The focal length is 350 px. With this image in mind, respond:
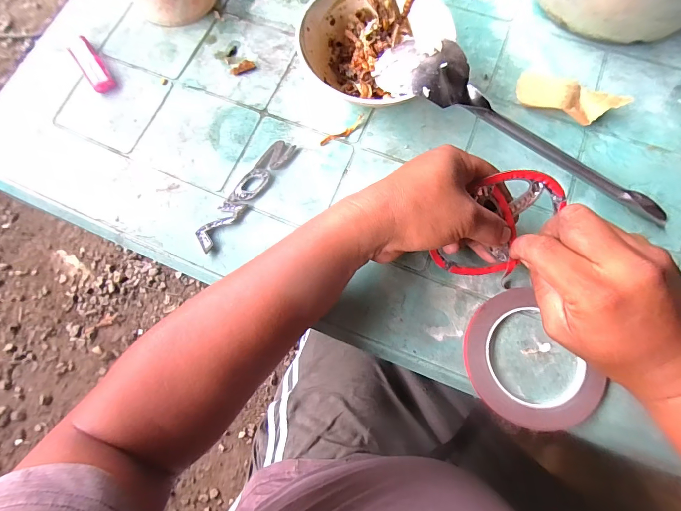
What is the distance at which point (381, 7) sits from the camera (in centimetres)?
35.7

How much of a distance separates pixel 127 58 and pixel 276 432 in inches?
19.41

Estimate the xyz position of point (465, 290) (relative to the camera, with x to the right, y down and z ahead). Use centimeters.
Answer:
(11.4, 3.2, 31.6)

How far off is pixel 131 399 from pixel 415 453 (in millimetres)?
385

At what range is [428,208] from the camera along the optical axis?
0.248 meters

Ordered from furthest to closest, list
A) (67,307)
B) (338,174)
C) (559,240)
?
(67,307) → (338,174) → (559,240)

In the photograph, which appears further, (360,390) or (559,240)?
(360,390)

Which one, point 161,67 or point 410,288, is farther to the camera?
point 161,67

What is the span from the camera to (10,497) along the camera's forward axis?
17.7 centimetres

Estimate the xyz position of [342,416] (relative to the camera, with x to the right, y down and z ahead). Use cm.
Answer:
(0.3, 21.1, 45.4)

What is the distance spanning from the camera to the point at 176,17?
1.300ft

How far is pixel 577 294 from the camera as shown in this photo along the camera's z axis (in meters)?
0.228

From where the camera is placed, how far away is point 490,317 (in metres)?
0.303

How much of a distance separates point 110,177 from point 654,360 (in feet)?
1.570

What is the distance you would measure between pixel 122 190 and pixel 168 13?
21.4 centimetres

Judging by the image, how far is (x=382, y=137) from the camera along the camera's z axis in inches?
14.25

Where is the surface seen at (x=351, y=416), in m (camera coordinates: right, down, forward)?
(0.014, 0.212, 0.455)

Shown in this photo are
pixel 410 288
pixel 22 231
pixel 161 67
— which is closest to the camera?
pixel 410 288

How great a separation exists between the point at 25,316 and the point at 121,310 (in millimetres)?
285

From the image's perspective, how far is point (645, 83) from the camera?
1.201 ft

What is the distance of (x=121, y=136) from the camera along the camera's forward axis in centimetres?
36.6

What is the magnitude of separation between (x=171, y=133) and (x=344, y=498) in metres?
0.397

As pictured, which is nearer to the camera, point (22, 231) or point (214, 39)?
point (214, 39)
